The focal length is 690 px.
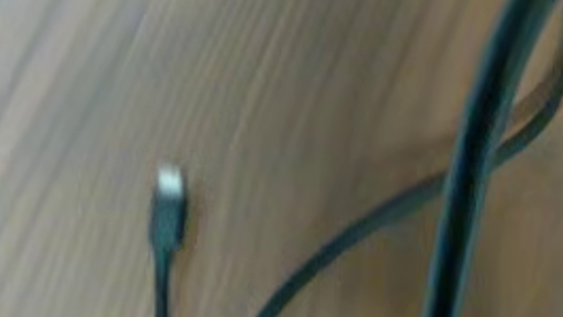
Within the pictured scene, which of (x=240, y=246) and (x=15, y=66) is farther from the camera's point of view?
(x=15, y=66)

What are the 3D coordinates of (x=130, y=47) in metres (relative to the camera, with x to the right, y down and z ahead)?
(-0.061, -0.046, 0.307)

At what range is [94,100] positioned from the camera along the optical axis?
31.1cm

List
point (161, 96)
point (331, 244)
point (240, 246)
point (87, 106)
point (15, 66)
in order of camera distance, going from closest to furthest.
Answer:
point (331, 244) → point (240, 246) → point (161, 96) → point (87, 106) → point (15, 66)

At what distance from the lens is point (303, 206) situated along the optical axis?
9.26 inches

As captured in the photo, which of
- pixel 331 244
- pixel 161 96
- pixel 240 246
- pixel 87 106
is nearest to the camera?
pixel 331 244

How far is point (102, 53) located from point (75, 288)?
0.329 ft

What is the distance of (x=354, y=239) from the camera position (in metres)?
0.220

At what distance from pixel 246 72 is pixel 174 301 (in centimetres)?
8.8

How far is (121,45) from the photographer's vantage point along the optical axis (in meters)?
0.310

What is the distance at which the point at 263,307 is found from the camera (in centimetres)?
23.3

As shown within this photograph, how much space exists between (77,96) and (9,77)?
0.051 metres

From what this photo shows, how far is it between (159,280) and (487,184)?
0.129 metres

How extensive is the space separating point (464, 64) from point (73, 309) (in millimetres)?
179

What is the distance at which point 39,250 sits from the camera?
30.5 cm

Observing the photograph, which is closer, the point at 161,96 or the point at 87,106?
the point at 161,96

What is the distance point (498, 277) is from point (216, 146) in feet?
0.392

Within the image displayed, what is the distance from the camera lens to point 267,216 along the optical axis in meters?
0.243

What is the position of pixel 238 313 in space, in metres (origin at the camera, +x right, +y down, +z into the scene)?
(-0.014, 0.053, 0.239)

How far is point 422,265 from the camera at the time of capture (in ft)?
0.670

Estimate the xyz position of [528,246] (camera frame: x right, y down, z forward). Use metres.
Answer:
(0.070, 0.025, 0.187)

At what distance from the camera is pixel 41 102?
13.03 inches
